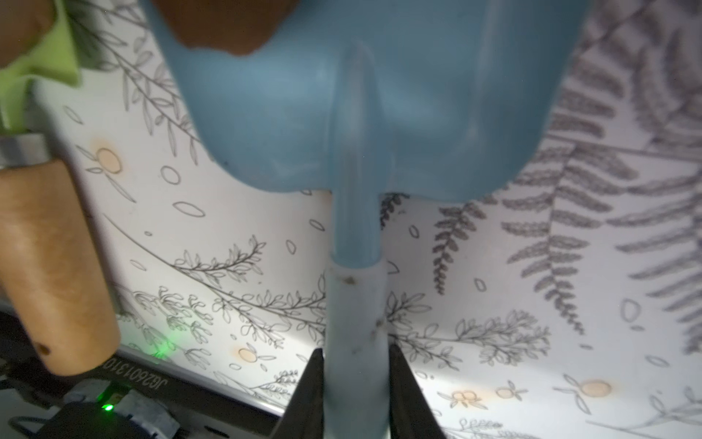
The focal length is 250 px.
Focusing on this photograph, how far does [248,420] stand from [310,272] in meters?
0.105

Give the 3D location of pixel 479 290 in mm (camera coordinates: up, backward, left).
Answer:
(-19, -74, -38)

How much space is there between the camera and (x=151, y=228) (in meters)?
0.089

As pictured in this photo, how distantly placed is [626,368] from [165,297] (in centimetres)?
16.9

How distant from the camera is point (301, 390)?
72 mm

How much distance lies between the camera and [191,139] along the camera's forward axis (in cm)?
7.0

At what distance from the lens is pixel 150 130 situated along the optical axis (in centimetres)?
7.2

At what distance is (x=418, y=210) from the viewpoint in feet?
0.219

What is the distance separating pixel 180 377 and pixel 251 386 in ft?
0.150

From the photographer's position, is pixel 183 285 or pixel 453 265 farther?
pixel 183 285

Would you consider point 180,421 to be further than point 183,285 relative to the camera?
Yes

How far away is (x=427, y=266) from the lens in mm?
74

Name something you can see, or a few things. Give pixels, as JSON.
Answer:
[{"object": "blue trowel", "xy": [361, 113]}]

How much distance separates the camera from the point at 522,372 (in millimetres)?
85

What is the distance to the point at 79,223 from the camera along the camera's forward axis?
0.085 metres

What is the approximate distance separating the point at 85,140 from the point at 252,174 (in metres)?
0.058

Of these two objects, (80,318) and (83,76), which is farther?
(80,318)

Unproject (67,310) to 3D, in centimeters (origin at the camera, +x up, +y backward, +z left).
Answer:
(-3.0, -9.0, 10.5)
